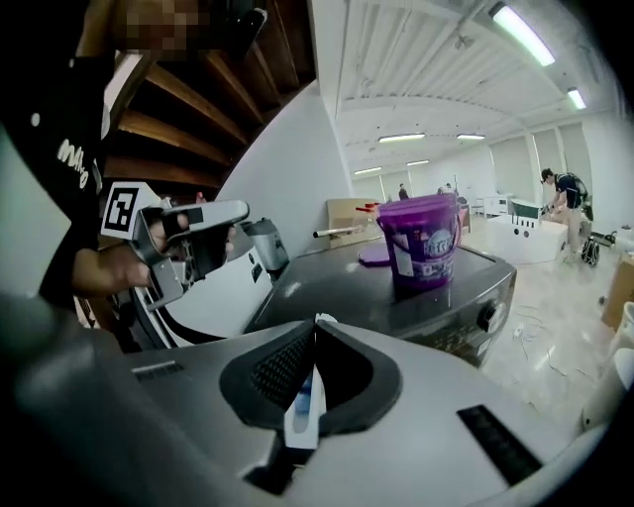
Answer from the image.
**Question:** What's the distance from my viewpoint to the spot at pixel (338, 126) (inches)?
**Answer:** 93.4 in

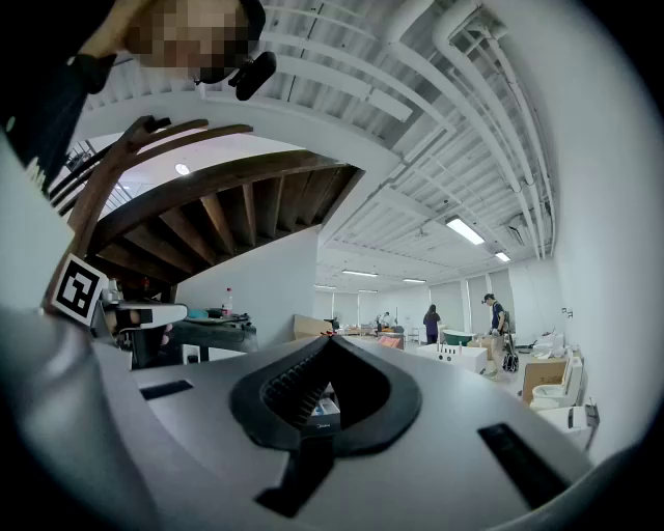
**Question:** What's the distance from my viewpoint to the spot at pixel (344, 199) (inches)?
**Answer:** 64.8 in

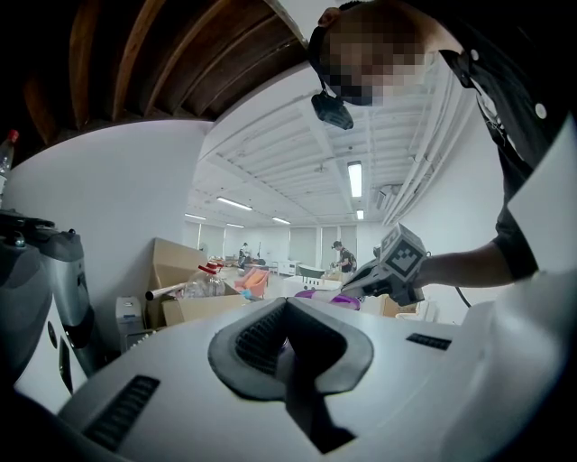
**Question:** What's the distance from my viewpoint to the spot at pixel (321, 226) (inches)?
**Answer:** 196.6 in

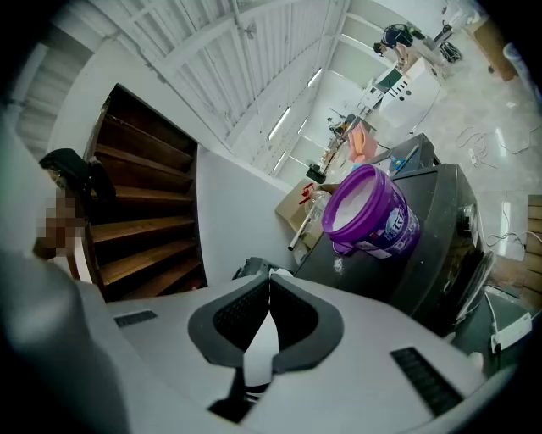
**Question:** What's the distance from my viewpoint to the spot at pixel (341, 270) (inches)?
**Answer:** 13.9 in

